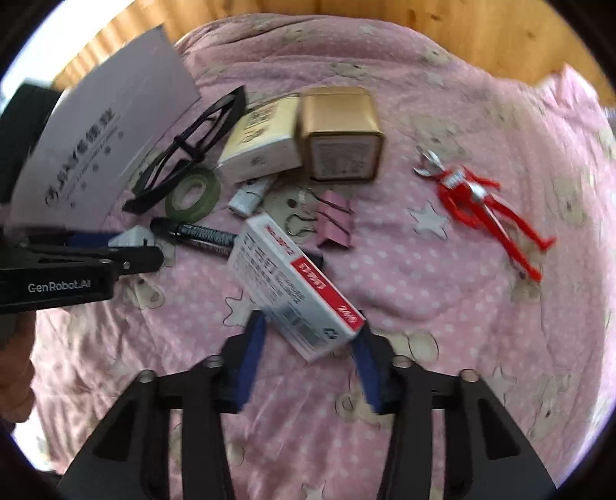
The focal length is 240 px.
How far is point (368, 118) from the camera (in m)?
0.09
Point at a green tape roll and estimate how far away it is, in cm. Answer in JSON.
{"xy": [200, 177], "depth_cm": 14.7}
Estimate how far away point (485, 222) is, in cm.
10.8
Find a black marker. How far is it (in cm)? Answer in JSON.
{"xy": [200, 237], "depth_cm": 12.8}
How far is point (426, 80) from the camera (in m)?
0.16
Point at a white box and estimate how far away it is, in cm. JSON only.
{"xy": [307, 308], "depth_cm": 9.2}
